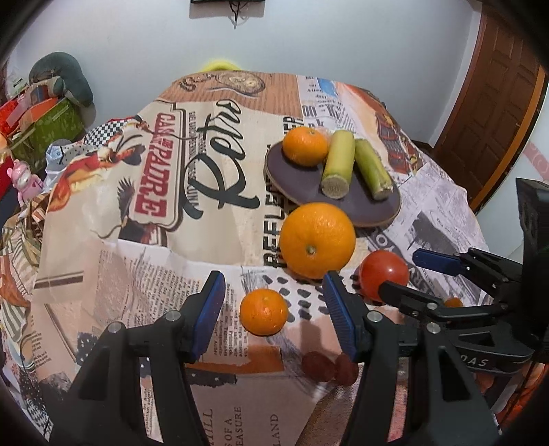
The dark plate @ x=301, y=182 or the large orange @ x=317, y=240: which one is farther away from the camera?

dark plate

How far is the red tomato @ x=384, y=274 from where the picture was taken? (in centimeters) Number only.

15.7

Please work out how wide the small mandarin @ x=264, y=311 is. (in centimeters) Number only.

3.8

how far apart the printed newspaper-pattern cloth @ x=137, y=274 and the dark plate @ x=301, y=182
(in centimeters) Number only.

21.3

What's the spatial distance between the red tomato @ x=384, y=274 and the large orange @ x=317, y=240? (in centimeters) Number only.

6.8

